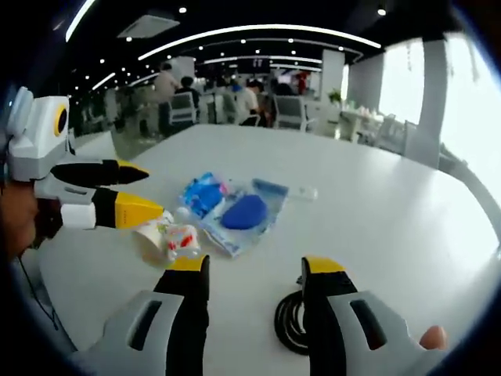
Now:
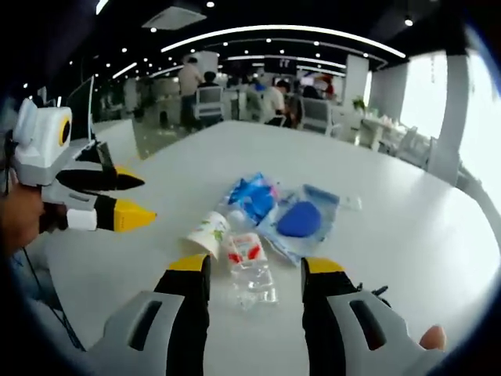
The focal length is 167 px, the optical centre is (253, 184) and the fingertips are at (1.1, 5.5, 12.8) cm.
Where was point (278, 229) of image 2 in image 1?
[221, 222]
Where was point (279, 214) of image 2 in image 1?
[225, 208]
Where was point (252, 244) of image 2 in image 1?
[186, 234]
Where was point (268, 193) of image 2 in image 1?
[217, 190]
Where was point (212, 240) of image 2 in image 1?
[156, 232]
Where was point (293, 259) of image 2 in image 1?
[229, 249]
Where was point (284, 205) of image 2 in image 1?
[231, 200]
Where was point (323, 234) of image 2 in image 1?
[266, 225]
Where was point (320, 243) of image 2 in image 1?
[261, 234]
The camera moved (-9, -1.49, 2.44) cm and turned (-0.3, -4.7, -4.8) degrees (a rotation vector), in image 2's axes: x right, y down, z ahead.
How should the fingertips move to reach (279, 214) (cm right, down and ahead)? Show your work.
Match in image 1: (225, 208)
Lens distortion: small
Corrected for the turn = (225, 208) rotated by (0.3, 4.7, 4.8) degrees = (237, 205)
Disparity in x = 237 - 279 = -42 px
Pixels from centre = 237 - 253 = -16 px
Depth = (focal length · move right - pixels from centre · move ahead) / disparity = (167 · (-9) - (-16) · 2.44) / (-42) = (-1503 - (-39.04)) / (-42) = -1463.96 / (-42) = 34.9 cm
Right of the camera ≈ 5.5 cm
Down from the camera ≈ 6.4 cm
From the fingertips = (right, down, depth) - fingertips = (5.5, 6.4, 34.9) - (1.1, 5.5, 12.8) = (4.4, 0.9, 22.1) cm
Between the fingers? no
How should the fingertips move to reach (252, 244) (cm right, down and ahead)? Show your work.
Match in image 1: (186, 234)
Lens distortion: too large to triangulate
Estimated depth ≈ 22.2 cm
Right of the camera ≈ -0.2 cm
Down from the camera ≈ 8.3 cm
From the fingertips = (right, down, depth) - fingertips = (-0.2, 8.3, 22.2) - (1.1, 5.5, 12.8) = (-1.3, 2.8, 9.4) cm
Between the fingers? no
